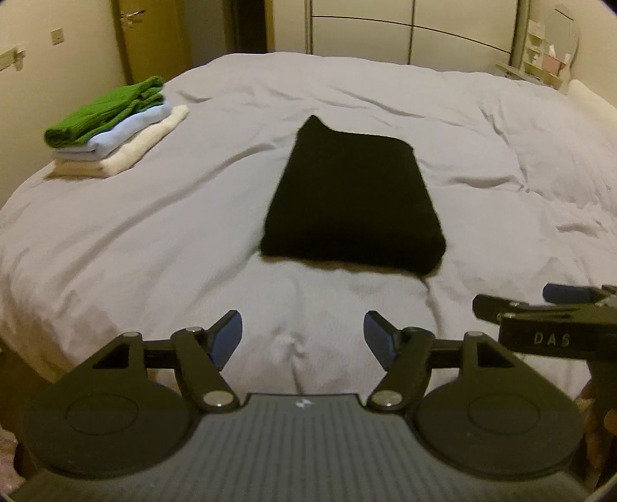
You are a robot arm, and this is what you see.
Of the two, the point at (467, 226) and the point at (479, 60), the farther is the point at (479, 60).
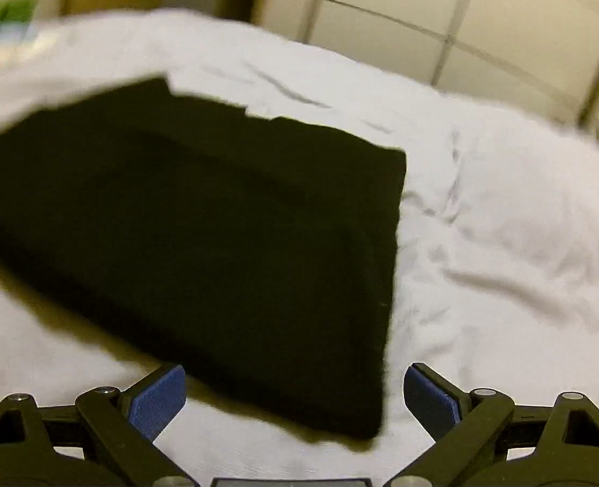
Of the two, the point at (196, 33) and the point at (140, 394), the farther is the point at (196, 33).
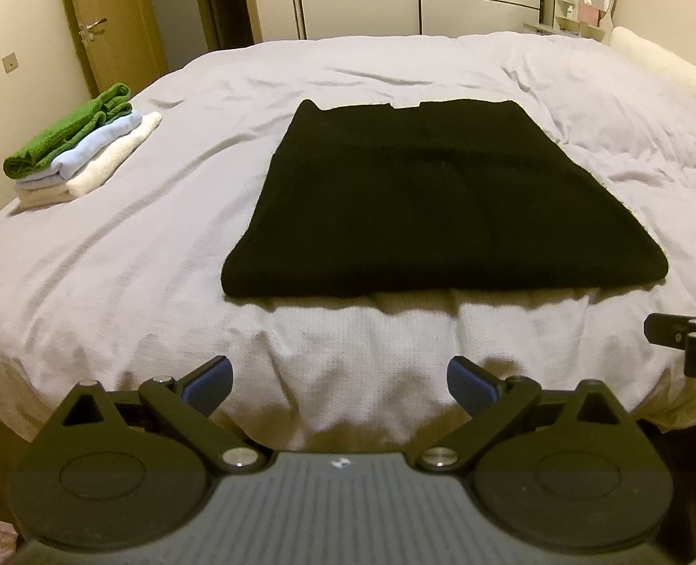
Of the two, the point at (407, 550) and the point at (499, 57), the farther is the point at (499, 57).
